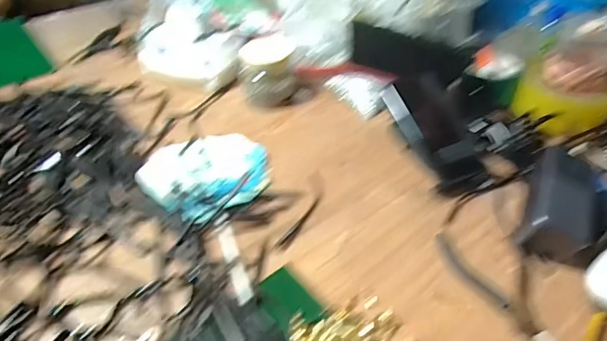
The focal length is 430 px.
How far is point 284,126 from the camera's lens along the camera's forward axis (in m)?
0.658

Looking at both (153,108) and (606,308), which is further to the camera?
(153,108)

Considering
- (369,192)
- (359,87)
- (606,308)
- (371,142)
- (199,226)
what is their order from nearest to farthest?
(606,308)
(199,226)
(369,192)
(371,142)
(359,87)

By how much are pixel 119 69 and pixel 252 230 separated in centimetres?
47.9

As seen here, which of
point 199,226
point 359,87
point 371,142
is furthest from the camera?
point 359,87

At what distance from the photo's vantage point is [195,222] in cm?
48.9

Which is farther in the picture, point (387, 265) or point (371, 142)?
point (371, 142)

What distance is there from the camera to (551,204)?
44.5 cm

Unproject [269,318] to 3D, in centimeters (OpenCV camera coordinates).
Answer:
(-3.2, 14.0, 40.5)

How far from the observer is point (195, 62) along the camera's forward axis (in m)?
0.741

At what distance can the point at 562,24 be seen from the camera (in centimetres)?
70.0

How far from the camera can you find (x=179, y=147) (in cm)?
59.9

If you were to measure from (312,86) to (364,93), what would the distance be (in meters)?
0.096

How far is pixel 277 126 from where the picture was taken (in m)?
0.659

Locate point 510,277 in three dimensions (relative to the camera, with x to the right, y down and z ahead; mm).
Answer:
(209, 108, 436)

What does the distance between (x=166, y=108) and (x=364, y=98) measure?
31.5cm

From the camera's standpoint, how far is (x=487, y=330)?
1.319 feet

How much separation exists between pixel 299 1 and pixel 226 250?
0.516 metres

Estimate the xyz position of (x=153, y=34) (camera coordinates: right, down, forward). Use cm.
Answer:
(-26.7, -24.2, 76.6)

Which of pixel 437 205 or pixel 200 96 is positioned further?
pixel 200 96

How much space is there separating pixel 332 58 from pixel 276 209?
334 millimetres

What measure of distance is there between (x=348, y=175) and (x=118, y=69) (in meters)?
0.493

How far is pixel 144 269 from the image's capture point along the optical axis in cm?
46.1
